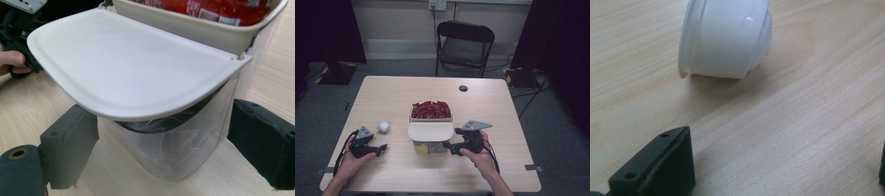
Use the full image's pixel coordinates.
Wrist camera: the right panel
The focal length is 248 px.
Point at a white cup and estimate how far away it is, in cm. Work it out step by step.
Position in the image: (723, 31)
Edges: (681, 34), (771, 34)
Apparent size = 771 - 681 = 90 px
True size ~ 3.8 cm
Distance from the camera = focal length * true size / apparent size = 248 * 3.8 / 90 = 10.5 cm
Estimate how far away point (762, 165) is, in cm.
10.8
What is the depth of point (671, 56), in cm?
13.9
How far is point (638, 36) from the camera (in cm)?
14.6
